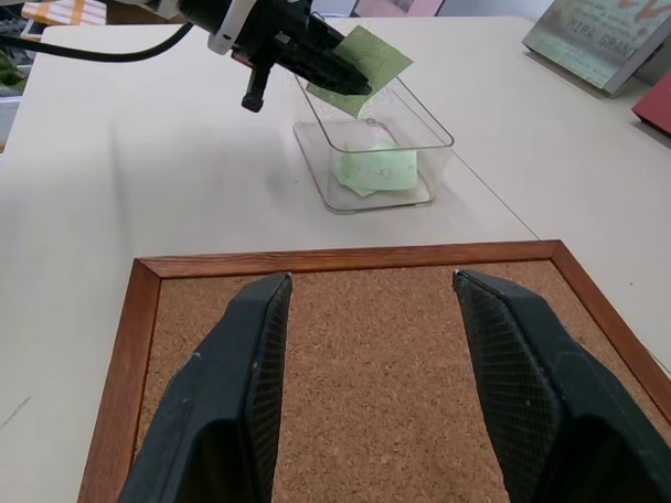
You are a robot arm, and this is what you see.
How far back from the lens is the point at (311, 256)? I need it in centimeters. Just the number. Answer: 28
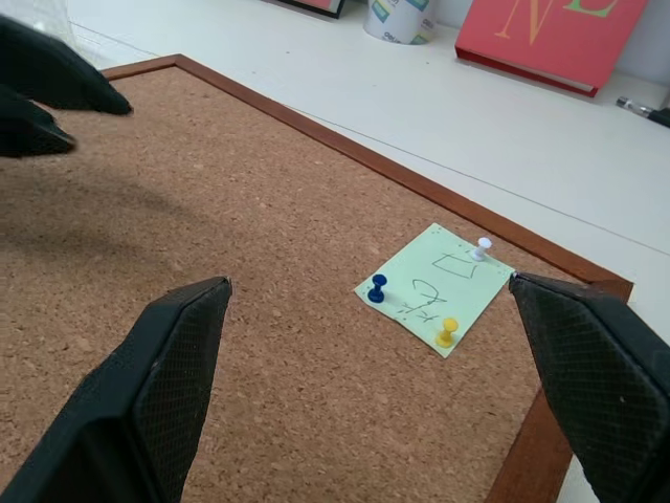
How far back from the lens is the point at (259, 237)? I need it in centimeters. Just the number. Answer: 21
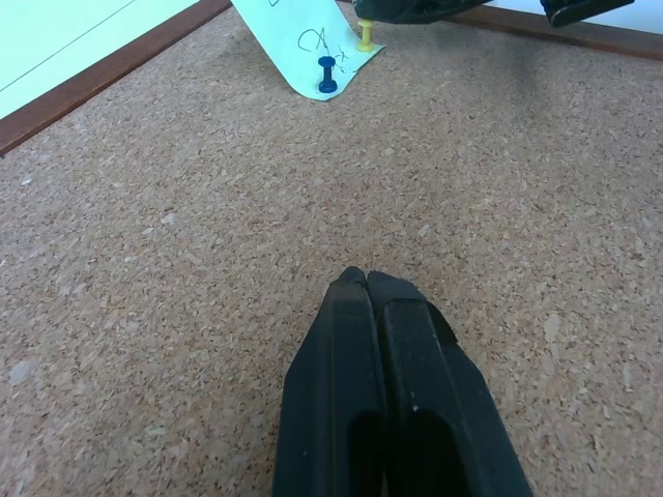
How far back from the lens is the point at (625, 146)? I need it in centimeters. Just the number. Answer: 14
